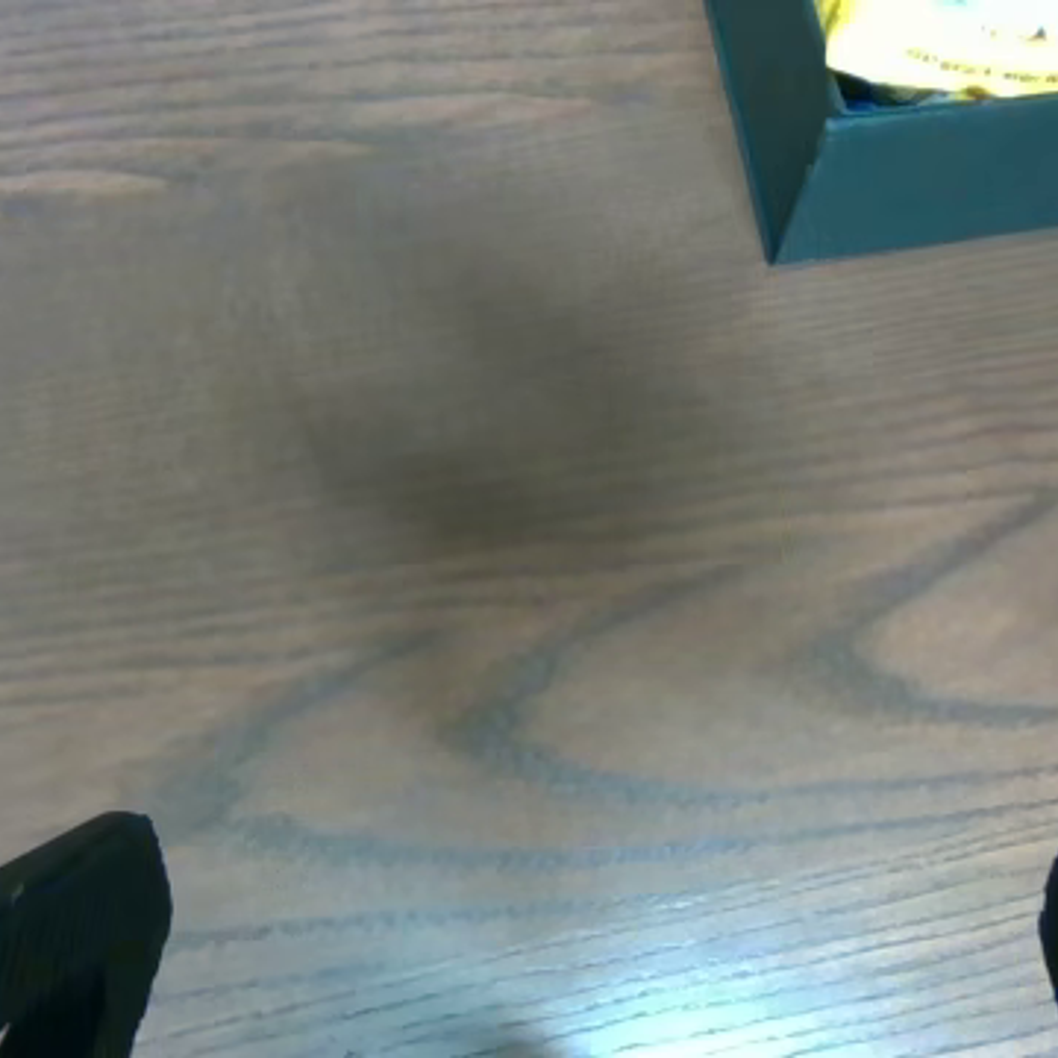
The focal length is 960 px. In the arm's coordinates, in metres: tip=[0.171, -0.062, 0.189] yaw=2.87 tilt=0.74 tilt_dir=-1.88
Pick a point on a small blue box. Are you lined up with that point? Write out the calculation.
Small blue box: at (900, 177)
Going straight down, the gripper lands at: (570, 828)
Offset right in the image ≈ 0.097 m
Offset up in the image ≈ 0.192 m
Image right, in the arm's axes = (cos(yaw), sin(yaw)) = (cos(2.87), sin(2.87)) = (-0.963, 0.268)
Image up, in the arm's axes = (-sin(yaw), cos(yaw)) = (-0.268, -0.963)
Move = offset right × image right + offset up × image up = 0.097 × (-0.963, 0.268) + 0.192 × (-0.268, -0.963) = (-0.145, -0.159) m
Goal = tip + move = (0.171, -0.062) + (-0.145, -0.159) = (0.026, -0.221) m
Length of the move = √((-0.145)² + (-0.159)²) = 0.215 m
Lined up (within 0.02 m)? 0.215 ≥ 0.02, so no
